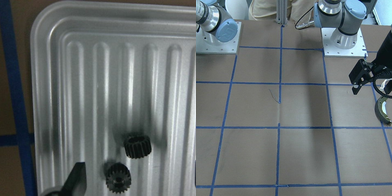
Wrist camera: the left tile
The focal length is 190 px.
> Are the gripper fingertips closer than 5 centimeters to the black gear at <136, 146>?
Yes.
